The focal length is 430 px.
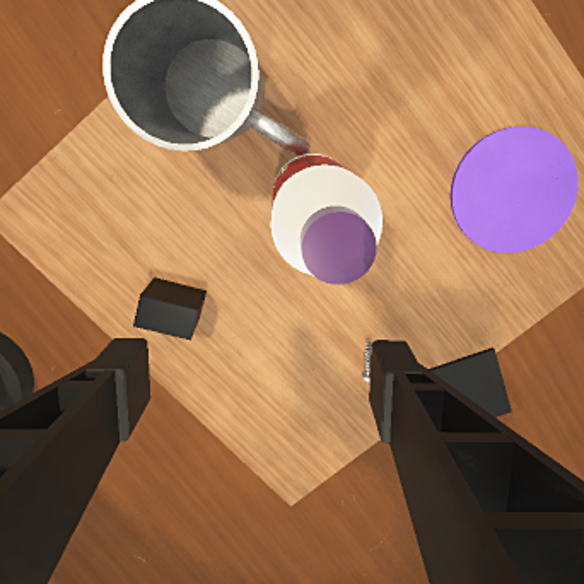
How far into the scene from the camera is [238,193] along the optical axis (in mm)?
302

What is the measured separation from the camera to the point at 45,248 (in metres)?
0.313

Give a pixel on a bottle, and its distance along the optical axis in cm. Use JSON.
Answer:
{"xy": [332, 229], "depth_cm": 16.7}

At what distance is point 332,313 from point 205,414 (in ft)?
0.432

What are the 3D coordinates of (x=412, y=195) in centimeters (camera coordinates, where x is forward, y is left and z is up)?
(30.6, -8.7, 7.1)

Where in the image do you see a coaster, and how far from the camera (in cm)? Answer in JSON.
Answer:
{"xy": [514, 188], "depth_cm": 30.3}

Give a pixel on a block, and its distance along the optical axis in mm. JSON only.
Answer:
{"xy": [169, 308], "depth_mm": 295}

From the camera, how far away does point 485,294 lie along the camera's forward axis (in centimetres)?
33.8

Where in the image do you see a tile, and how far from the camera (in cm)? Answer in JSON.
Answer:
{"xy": [478, 379], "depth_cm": 36.2}

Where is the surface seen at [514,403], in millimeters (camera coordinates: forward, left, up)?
(376, -183, -88)

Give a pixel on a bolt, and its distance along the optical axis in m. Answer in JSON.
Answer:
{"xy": [366, 373], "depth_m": 0.352}

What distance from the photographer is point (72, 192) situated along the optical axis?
0.976 ft

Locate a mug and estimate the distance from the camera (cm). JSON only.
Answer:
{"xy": [188, 74], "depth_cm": 26.6}

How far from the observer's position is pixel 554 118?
0.946 ft

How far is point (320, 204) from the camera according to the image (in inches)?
7.21

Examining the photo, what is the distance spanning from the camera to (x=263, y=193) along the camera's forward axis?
302 mm

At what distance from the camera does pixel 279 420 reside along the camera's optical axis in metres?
0.374
